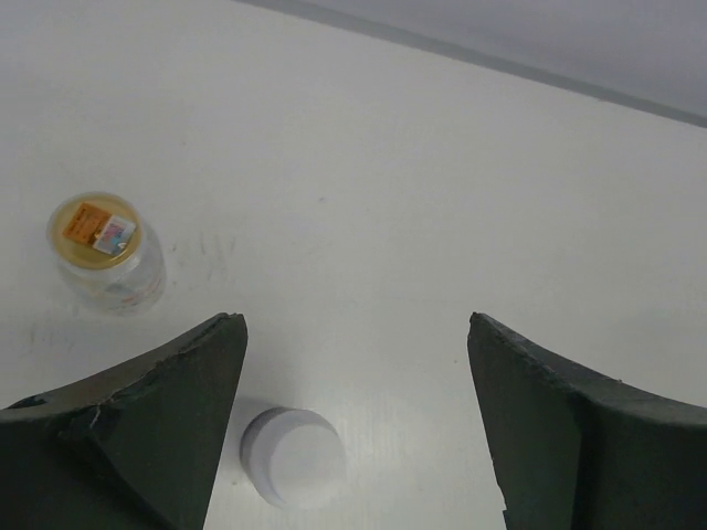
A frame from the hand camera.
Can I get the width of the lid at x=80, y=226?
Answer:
About 0.039 m.
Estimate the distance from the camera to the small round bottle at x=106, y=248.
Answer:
Somewhere near 0.191 m.
